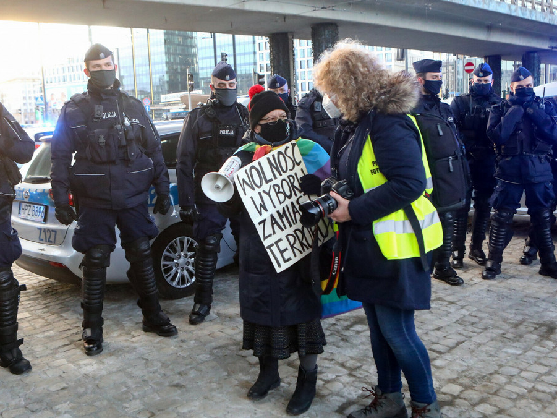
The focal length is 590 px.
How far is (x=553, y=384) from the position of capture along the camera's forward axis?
357 centimetres

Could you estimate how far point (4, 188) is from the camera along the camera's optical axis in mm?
4350

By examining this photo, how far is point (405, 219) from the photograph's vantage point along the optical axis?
113 inches

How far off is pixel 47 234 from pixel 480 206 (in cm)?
458

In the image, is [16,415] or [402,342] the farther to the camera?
[16,415]

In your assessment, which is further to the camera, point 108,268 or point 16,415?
point 108,268

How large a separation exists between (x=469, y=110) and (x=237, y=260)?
300 cm

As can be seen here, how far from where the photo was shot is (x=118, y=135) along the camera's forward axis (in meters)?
4.60

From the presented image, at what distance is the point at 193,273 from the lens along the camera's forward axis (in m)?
5.99

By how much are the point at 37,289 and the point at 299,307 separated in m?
4.10

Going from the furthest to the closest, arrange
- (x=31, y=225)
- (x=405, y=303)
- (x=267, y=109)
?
(x=31, y=225), (x=267, y=109), (x=405, y=303)

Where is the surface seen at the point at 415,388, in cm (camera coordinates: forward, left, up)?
(303, -71, -93)

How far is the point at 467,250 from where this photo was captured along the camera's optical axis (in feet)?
24.5

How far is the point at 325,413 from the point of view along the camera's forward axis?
3.37 metres

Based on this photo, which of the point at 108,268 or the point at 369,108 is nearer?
the point at 369,108

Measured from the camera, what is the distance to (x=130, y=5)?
1820 centimetres

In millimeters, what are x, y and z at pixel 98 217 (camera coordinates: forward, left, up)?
(4609, 1379, -64)

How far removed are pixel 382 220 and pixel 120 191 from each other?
2.45m

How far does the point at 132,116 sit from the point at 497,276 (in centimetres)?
402

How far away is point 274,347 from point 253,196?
34.5 inches

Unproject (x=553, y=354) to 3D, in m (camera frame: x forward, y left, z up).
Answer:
(4.04, -1.91, -1.01)

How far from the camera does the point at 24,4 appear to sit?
1707cm

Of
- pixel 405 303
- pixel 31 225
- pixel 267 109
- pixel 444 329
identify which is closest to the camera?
pixel 405 303
